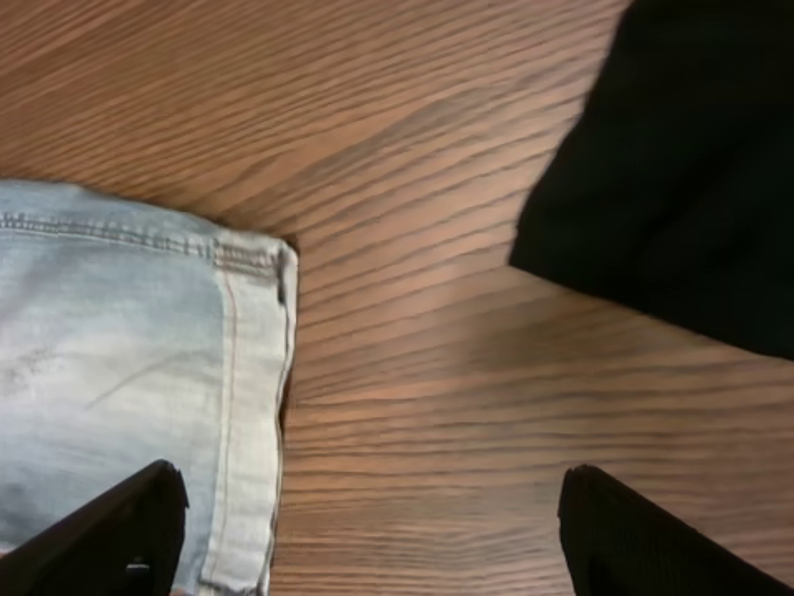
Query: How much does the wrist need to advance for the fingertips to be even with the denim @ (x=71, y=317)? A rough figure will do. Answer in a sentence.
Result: In the pointing direction, the distance still to close between the jaws and the denim @ (x=71, y=317) is 8 in.
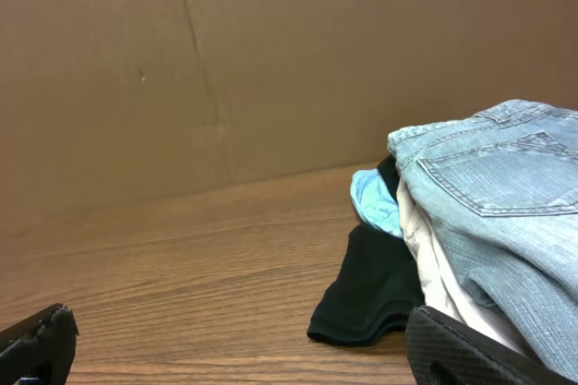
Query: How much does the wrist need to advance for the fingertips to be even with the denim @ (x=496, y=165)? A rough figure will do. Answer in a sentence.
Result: In the pointing direction, the distance still to close between the jaws and the denim @ (x=496, y=165) is 10 in.
